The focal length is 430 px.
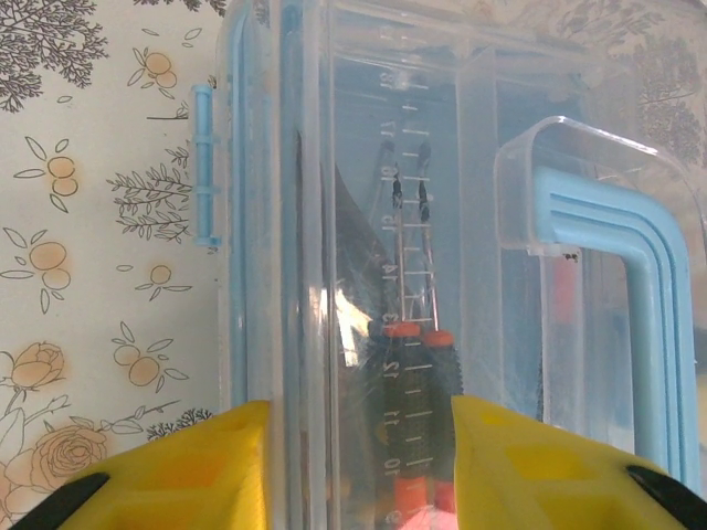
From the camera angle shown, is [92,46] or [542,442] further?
[92,46]

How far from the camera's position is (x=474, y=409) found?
8.4cm

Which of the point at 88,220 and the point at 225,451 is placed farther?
the point at 88,220

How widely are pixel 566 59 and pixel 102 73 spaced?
262 mm

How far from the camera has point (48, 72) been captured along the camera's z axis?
0.18 metres

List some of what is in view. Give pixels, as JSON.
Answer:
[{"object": "handle", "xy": [652, 254]}, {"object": "clear lid", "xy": [360, 404]}]

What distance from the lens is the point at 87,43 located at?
0.18 metres

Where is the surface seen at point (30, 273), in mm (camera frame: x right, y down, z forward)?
(-132, 3, 172)

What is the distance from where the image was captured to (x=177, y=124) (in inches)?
7.61

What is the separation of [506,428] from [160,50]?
20.6 centimetres

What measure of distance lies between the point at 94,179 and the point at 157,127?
35mm

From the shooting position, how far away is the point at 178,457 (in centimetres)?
7.1

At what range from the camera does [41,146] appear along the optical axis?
17.5 cm

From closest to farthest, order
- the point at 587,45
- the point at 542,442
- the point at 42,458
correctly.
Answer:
the point at 542,442
the point at 42,458
the point at 587,45

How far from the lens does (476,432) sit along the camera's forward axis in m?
0.07

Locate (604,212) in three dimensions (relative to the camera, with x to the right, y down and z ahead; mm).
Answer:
(66, -14, 113)

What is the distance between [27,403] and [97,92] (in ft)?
0.43

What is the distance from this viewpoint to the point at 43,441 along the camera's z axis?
17.2cm
